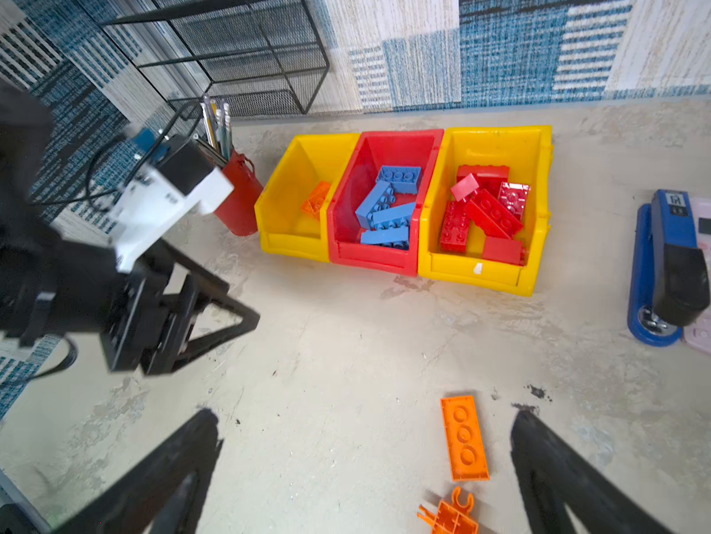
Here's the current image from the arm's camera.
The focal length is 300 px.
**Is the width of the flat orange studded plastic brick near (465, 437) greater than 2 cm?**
yes

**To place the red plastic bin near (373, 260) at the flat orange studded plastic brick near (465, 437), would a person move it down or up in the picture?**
down

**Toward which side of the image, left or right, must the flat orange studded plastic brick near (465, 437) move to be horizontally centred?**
left

